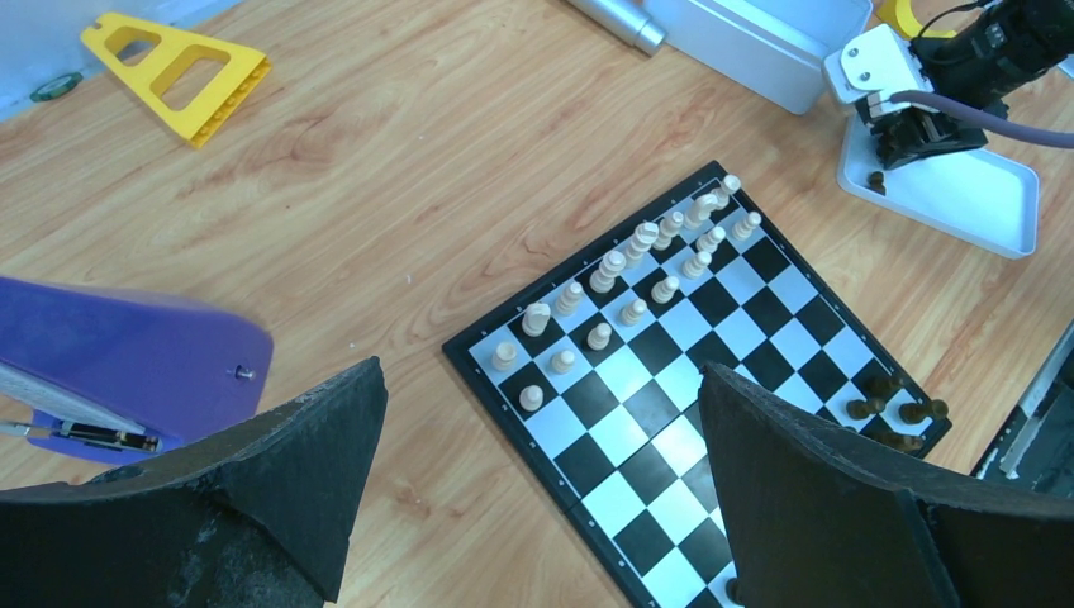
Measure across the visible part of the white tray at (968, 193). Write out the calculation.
Real size ≈ 19.4 cm
Opposite edges: (844, 143), (1036, 220)
Apparent size = sqrt((1036 - 844)^2 + (220 - 143)^2) = 207 px
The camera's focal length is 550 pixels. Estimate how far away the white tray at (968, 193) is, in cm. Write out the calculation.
Distance = focal length * real size / apparent size = 550 * 19.4 / 207 = 51.5 cm
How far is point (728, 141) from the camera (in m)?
0.498
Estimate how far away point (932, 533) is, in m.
0.061
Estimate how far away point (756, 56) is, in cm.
48.7
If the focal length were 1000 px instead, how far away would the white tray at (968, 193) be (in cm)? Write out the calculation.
Distance = focal length * real size / apparent size = 1000 * 19.4 / 207 = 93.7 cm
